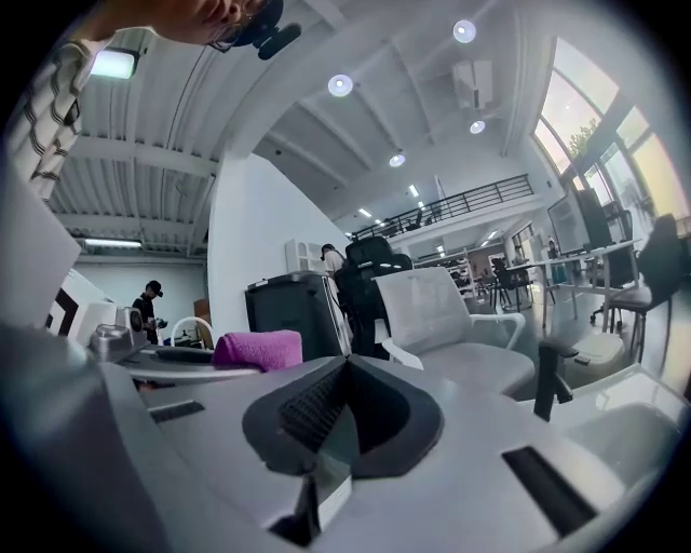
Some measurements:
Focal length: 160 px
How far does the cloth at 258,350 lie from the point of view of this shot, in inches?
It's roughly 4.3 in from the lens.

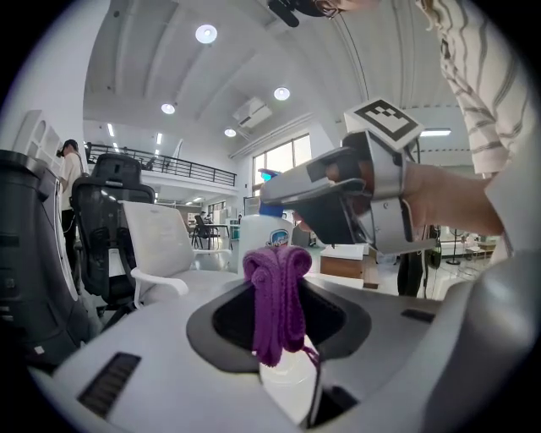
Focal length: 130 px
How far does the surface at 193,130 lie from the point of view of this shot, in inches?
It's roughly 184.6 in from the lens.

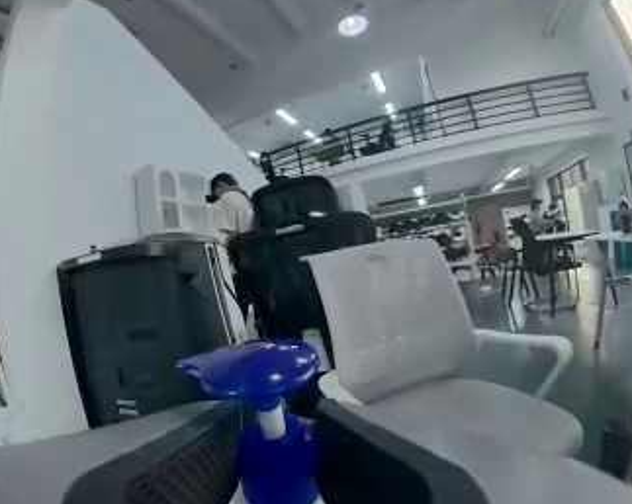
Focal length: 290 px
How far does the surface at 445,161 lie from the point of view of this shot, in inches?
It's roughly 206.3 in from the lens.

